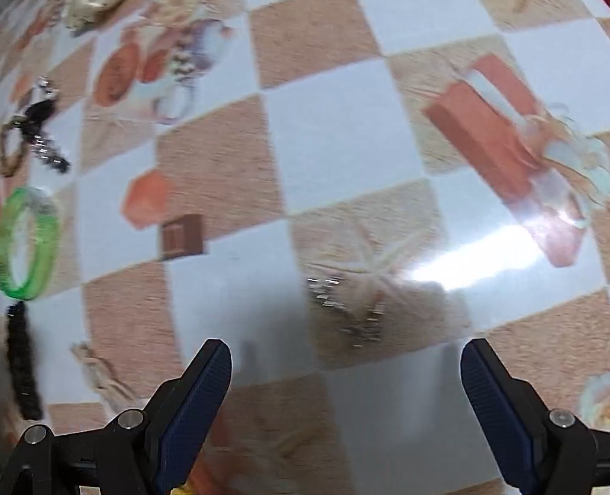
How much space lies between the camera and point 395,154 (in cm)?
14.9

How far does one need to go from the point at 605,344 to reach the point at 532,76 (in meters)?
0.129

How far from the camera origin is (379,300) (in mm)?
141

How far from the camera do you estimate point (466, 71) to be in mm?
146

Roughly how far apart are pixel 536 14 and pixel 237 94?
16.9 cm

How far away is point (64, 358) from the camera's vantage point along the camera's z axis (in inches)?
7.07

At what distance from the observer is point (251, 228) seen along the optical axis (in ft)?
0.524

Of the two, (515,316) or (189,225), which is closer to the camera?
(515,316)

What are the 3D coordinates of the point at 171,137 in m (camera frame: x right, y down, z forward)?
(-0.073, -0.058, 0.180)

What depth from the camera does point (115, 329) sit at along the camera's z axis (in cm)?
17.1

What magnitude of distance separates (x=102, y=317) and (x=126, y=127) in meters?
0.109

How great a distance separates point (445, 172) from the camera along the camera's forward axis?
142 millimetres

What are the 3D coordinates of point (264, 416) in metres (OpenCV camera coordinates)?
(-0.019, 0.073, 0.145)

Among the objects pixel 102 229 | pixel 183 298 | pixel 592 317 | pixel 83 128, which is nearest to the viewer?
pixel 592 317

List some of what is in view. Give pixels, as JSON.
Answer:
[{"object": "green bangle", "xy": [26, 243]}, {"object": "small silver chain", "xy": [349, 314]}]

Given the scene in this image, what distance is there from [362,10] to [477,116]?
0.289 ft

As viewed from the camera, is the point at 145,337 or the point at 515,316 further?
the point at 145,337

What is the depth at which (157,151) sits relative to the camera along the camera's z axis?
0.181 meters
